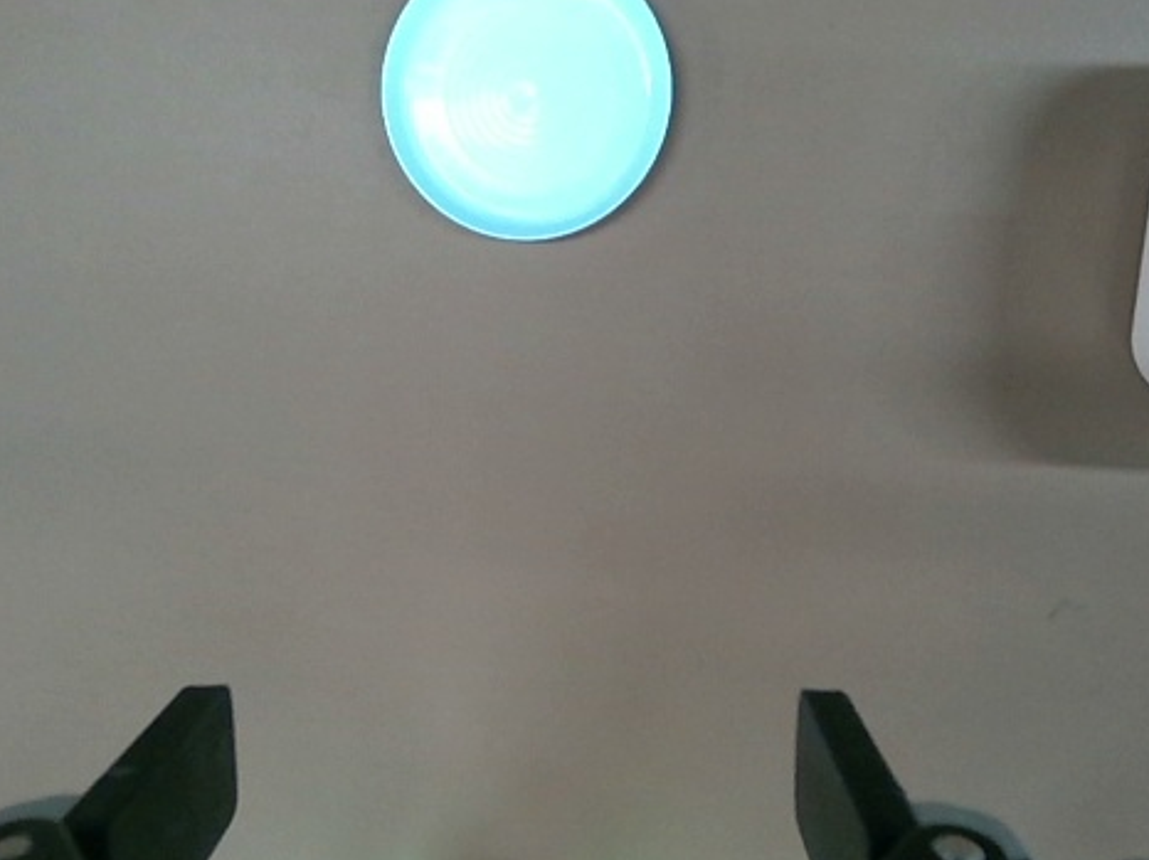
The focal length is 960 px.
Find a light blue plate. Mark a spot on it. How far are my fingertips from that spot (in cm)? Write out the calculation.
Where the fingertips would meet: at (515, 743), depth ≈ 16.4 cm
Light blue plate: at (526, 77), depth ≈ 61.4 cm
Ahead = object depth − fingertip depth = 61.4 − 16.4 = 45.0 cm
Right of the fingertips ≈ -2.1 cm
Down from the fingertips ≈ -25.8 cm
Distance = √(ahead² + right² + down²) = √(45.0² + (-2.1)² + (-25.8)²) = 51.9 cm
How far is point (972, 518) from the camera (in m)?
0.651
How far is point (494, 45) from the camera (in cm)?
61.1
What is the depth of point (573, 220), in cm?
62.2
